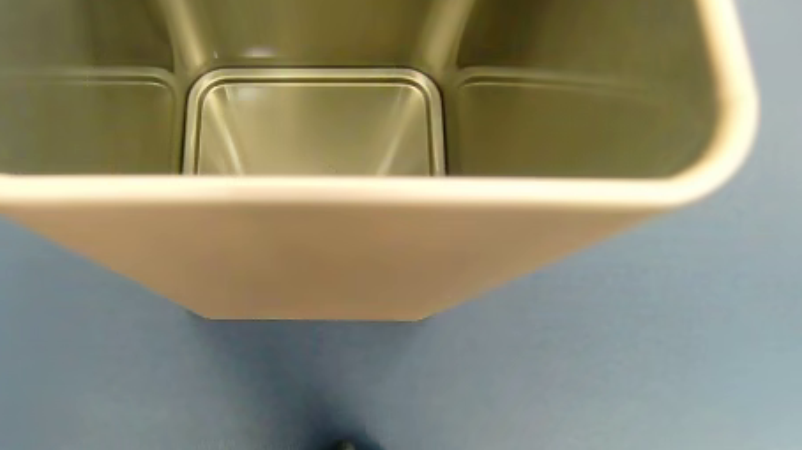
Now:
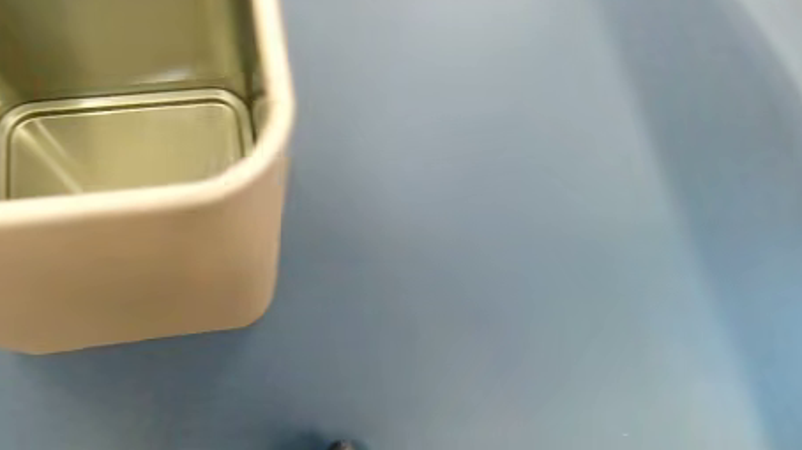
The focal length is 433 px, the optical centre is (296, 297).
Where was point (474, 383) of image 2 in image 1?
[611, 428]
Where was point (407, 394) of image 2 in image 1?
[540, 426]
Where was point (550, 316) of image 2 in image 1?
[702, 373]
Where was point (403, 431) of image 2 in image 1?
out of view
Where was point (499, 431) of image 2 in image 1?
out of view
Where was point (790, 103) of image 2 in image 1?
out of view
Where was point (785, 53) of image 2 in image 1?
out of view
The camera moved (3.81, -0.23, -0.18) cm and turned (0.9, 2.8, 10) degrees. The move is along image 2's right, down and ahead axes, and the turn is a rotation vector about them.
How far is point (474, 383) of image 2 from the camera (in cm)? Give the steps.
In image 1: (611, 428)
Lens distortion: small
Without the rotation = (611, 428) rotated by (-0.9, -2.8, -10) degrees = (599, 378)
Disparity in x = 599 - 474 = 125 px
Pixels from centre = 599 - 296 = 303 px
Depth = (focal length · move right - pixels from centre · move ahead) / disparity = (433 · 3.81 - 303 · (-0.18)) / 125 = (1649.73 - (-54.54)) / 125 = 1704.27 / 125 = 13.6 cm
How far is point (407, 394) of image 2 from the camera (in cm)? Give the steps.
In image 1: (540, 426)
Lens distortion: small
Without the rotation = (540, 426) rotated by (-0.9, -2.8, -10) degrees = (532, 388)
Disparity in x = 532 - 407 = 125 px
Pixels from centre = 532 - 296 = 236 px
Depth = (focal length · move right - pixels from centre · move ahead) / disparity = (433 · 3.81 - 236 · (-0.18)) / 125 = (1649.73 - (-42.48)) / 125 = 1692.21 / 125 = 13.5 cm
